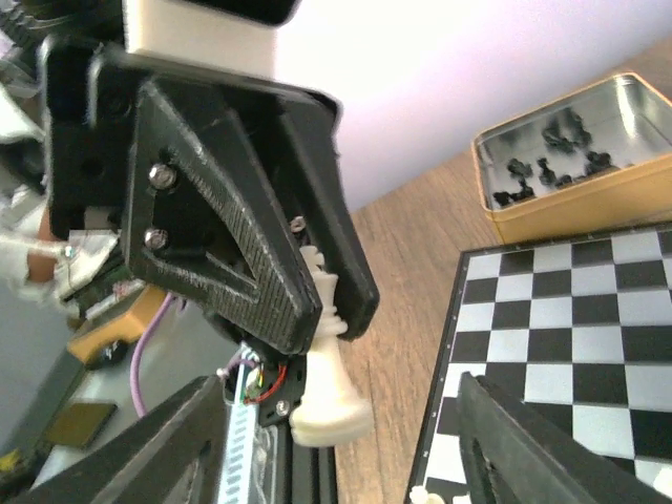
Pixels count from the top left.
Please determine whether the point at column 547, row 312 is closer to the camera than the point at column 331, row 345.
no

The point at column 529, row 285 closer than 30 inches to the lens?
yes

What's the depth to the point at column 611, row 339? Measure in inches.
11.5 inches

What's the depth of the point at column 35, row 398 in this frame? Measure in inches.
117.5 inches

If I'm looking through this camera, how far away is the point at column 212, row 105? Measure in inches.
4.3 inches

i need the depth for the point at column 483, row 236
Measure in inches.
18.5 inches

